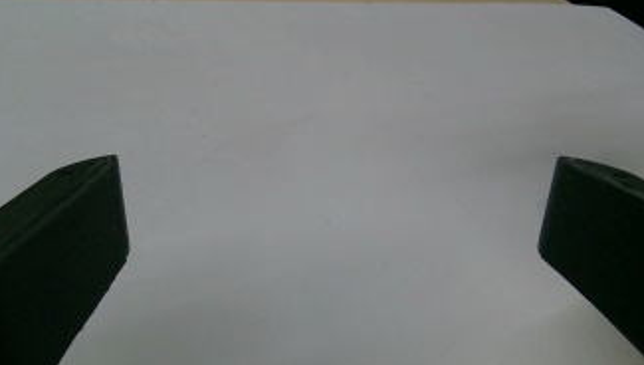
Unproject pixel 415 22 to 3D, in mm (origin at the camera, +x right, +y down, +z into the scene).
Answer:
(89, -152, 407)

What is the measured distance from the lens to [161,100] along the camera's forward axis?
252 millimetres

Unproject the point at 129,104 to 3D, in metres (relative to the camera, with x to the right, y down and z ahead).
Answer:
(-0.111, -0.045, 0.243)

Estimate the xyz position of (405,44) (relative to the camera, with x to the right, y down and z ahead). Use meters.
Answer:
(0.073, -0.121, 0.374)

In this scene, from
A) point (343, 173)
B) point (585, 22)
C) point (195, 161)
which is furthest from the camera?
point (585, 22)

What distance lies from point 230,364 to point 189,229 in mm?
65

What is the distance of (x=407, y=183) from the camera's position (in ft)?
0.847

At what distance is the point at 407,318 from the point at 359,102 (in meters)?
0.156

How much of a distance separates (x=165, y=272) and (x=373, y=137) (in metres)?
0.154

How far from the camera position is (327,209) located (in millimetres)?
230

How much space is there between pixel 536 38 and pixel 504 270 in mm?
322

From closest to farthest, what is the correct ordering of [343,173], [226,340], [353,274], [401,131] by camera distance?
[226,340]
[353,274]
[343,173]
[401,131]

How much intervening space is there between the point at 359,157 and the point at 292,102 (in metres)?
0.060

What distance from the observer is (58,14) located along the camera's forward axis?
0.925 ft

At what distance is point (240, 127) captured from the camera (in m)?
0.253

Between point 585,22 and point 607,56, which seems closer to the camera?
point 607,56

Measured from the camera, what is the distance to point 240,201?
0.218 metres

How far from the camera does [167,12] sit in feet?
1.039

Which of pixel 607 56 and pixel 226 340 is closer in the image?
pixel 226 340

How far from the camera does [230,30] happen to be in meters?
0.321

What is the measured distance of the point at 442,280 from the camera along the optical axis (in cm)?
21.8

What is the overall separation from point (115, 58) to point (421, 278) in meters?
0.227

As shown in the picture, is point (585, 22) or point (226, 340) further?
point (585, 22)
